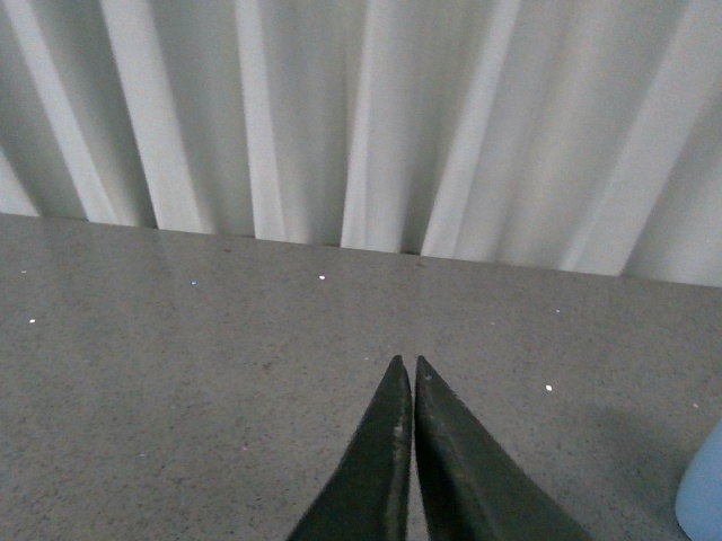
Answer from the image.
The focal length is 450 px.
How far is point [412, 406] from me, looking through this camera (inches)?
Looks like 3.4 inches.

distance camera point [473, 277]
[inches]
Looks like 24.3 inches.

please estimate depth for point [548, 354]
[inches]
Estimated at 19.5 inches.

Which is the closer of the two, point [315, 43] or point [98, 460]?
Point [98, 460] is nearer the lens.

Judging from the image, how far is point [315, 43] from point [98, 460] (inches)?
The distance is about 18.8 inches.

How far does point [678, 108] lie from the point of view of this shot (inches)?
Close to 19.0 inches.

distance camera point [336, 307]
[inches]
Point [336, 307] sits about 21.8 inches away.

